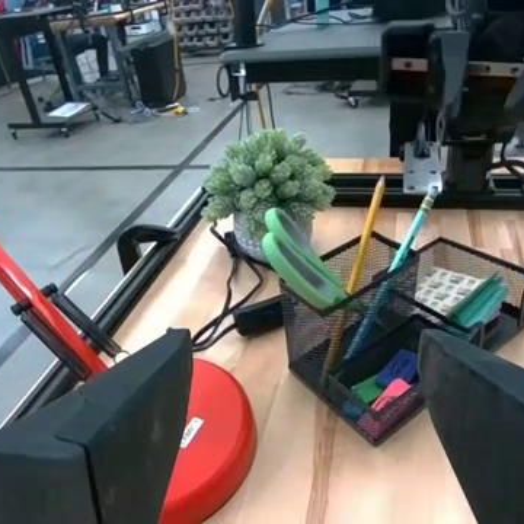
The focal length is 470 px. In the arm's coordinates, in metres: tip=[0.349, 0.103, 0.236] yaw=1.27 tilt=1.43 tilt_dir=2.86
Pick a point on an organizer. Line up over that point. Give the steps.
Organizer: at (306, 347)
Where the gripper would land: below the picture
Offset right in the picture ~ 0.004 m
Offset up in the picture ~ 0.214 m
Picture right, in the arm's axes = (cos(yaw), sin(yaw)) = (cos(1.27), sin(1.27)) = (0.296, 0.955)
Picture up, in the arm's axes = (-sin(yaw), cos(yaw)) = (-0.955, 0.296)
Move = offset right * picture right + offset up * picture up = 0.004 * (0.296, 0.955) + 0.214 * (-0.955, 0.296) = (-0.203, 0.067) m
Target = tip + move = (0.349, 0.103) + (-0.203, 0.067) = (0.146, 0.170) m
Length of the move = sqrt((-0.203)**2 + 0.067**2) = 0.214 m
Already lined up (within 0.02 m)? 0.214 >= 0.02, so no
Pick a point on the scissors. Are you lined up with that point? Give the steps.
Scissors: at (294, 261)
Where the gripper would land: below the picture
Offset right in the picture ~ 0.000 m
Offset up in the picture ~ 0.188 m
Picture right, in the arm's axes = (cos(yaw), sin(yaw)) = (cos(1.27), sin(1.27)) = (0.296, 0.955)
Picture up, in the arm's axes = (-sin(yaw), cos(yaw)) = (-0.955, 0.296)
Move = offset right * picture right + offset up * picture up = 0.000 * (0.296, 0.955) + 0.188 * (-0.955, 0.296) = (-0.180, 0.056) m
Target = tip + move = (0.349, 0.103) + (-0.180, 0.056) = (0.169, 0.159) m
Length of the move = sqrt((-0.180)**2 + 0.056**2) = 0.189 m
Lined up (within 0.02 m)? 0.189 >= 0.02, so no
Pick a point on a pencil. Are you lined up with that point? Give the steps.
Pencil: at (361, 251)
Where the gripper would land: below the picture
Offset right in the picture ~ 0.056 m
Offset up in the picture ~ 0.252 m
Picture right, in the arm's axes = (cos(yaw), sin(yaw)) = (cos(1.27), sin(1.27)) = (0.296, 0.955)
Picture up, in the arm's axes = (-sin(yaw), cos(yaw)) = (-0.955, 0.296)
Move = offset right * picture right + offset up * picture up = 0.056 * (0.296, 0.955) + 0.252 * (-0.955, 0.296) = (-0.224, 0.128) m
Target = tip + move = (0.349, 0.103) + (-0.224, 0.128) = (0.125, 0.231) m
Length of the move = sqrt((-0.224)**2 + 0.128**2) = 0.258 m
Lined up (within 0.02 m)? 0.258 >= 0.02, so no
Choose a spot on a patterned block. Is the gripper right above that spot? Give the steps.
Patterned block: at (444, 288)
Where the gripper would land: below the picture
Offset right in the picture ~ 0.144 m
Offset up in the picture ~ 0.303 m
Picture right, in the arm's axes = (cos(yaw), sin(yaw)) = (cos(1.27), sin(1.27)) = (0.296, 0.955)
Picture up, in the arm's axes = (-sin(yaw), cos(yaw)) = (-0.955, 0.296)
Move = offset right * picture right + offset up * picture up = 0.144 * (0.296, 0.955) + 0.303 * (-0.955, 0.296) = (-0.247, 0.227) m
Target = tip + move = (0.349, 0.103) + (-0.247, 0.227) = (0.102, 0.330) m
Length of the move = sqrt((-0.247)**2 + 0.227**2) = 0.335 m
Lined up (within 0.02 m)? 0.335 >= 0.02, so no
